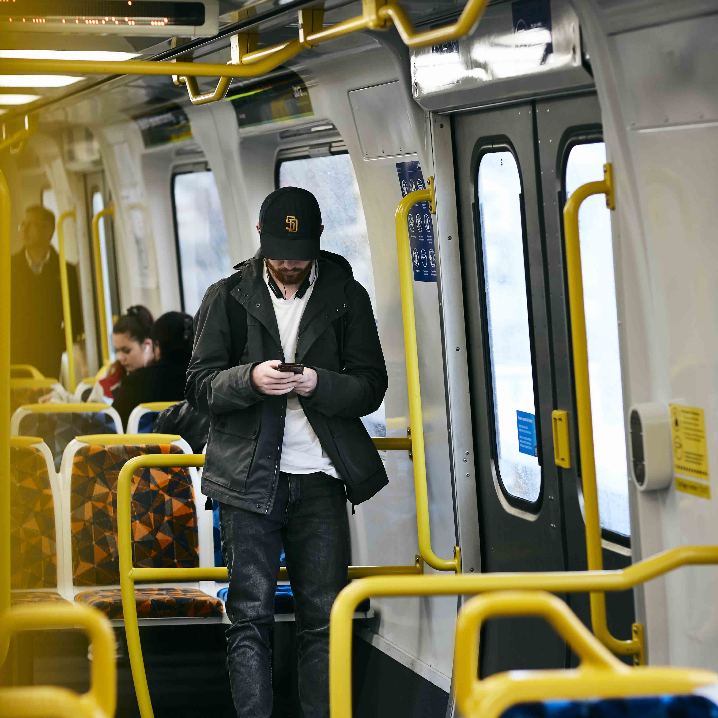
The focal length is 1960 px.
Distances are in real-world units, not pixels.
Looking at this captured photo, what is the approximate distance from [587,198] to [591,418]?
0.77 metres

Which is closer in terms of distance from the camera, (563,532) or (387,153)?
(563,532)

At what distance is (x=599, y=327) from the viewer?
239 inches

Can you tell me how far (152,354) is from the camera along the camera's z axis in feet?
43.6

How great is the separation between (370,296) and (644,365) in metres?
4.99

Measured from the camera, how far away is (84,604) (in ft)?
26.7

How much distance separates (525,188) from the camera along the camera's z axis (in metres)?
6.62

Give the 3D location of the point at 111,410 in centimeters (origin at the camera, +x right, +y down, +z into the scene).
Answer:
(-148, 31, 1175)

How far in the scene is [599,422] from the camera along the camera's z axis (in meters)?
6.14

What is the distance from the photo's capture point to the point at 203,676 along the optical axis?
8445 millimetres

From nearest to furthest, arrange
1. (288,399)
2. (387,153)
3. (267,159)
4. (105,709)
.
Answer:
(105,709) < (288,399) < (387,153) < (267,159)

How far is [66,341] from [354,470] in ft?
38.9

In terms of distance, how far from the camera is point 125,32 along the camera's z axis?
6.03 metres

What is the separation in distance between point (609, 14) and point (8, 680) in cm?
319

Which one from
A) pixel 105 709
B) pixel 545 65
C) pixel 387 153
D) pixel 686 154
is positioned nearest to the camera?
pixel 105 709

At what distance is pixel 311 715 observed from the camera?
258 inches

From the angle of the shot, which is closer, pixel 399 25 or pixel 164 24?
pixel 399 25

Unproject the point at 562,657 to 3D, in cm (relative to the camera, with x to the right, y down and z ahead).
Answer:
(69, 101, 659)

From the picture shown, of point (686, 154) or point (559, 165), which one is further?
point (559, 165)

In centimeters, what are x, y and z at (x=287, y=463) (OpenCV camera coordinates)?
(-24, 35, 647)

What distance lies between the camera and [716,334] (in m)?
4.45

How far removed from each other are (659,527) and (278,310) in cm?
207

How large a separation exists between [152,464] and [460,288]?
4.75 ft
